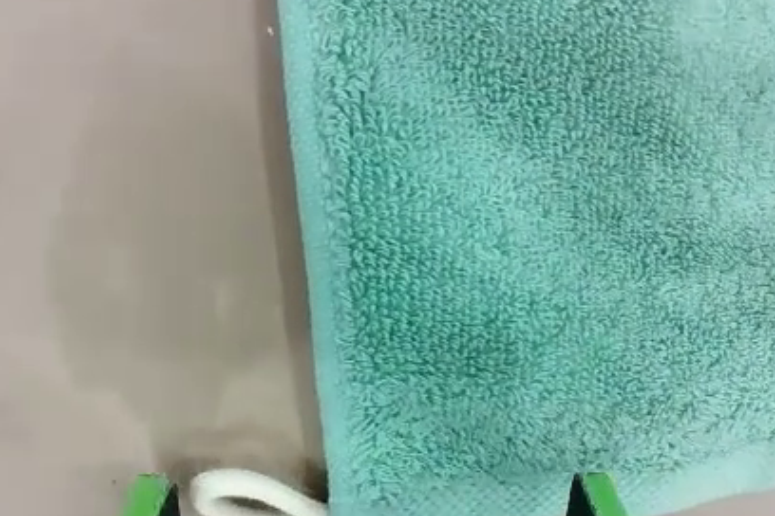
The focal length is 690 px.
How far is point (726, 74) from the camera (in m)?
0.118
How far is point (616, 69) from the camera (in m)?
0.117
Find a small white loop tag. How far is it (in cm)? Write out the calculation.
Position in the image: (219, 490)
Opposite edges: (189, 490), (324, 512)
Size in the image = √((324 − 189)² + (512 − 490)²) = 137 px
Actual size ≈ 3.1 cm
Depth = focal length × actual size ÷ size in the image = 690 × 3.1 ÷ 137 = 15.6 cm
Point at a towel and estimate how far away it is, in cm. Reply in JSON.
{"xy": [620, 101], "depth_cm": 12.0}
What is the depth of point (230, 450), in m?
0.147
